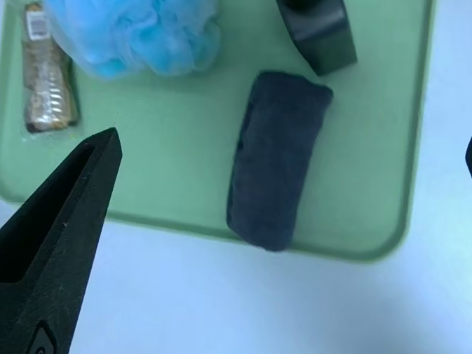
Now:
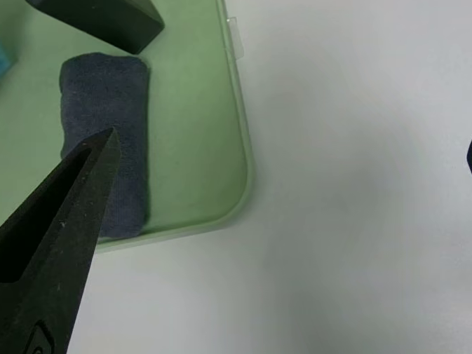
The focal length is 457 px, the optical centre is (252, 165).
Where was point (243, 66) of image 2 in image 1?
[424, 130]
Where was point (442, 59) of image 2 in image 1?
out of view
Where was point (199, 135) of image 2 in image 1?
[361, 176]
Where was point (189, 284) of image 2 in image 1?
[311, 300]
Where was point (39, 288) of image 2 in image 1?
on the gripper
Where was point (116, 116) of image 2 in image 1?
[304, 143]
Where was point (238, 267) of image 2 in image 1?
[363, 301]
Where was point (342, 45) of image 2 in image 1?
out of view
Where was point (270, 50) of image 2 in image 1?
[456, 125]
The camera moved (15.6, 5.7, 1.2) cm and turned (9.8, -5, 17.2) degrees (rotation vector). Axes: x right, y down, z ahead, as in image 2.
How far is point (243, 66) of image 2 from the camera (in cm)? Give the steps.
Match in image 1: (424, 130)
Lens distortion: small
With the camera's turn undone = (424, 130) rotated by (-9.8, 5, -17.2) degrees = (462, 150)
Disparity in x = 462 − 243 = 219 px
Pixels from centre = 462 − 252 = 210 px
Depth = (focal length × move right − pixels from centre × move ahead) ÷ disparity = (457 × 15.6 − 210 × 1.2) ÷ 219 = (7129.2 − 252) ÷ 219 = 6877.2 ÷ 219 = 31.4 cm
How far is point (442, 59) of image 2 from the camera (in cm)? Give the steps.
Match in image 1: out of view, so can't triangulate
Estimated depth ≈ 26.4 cm
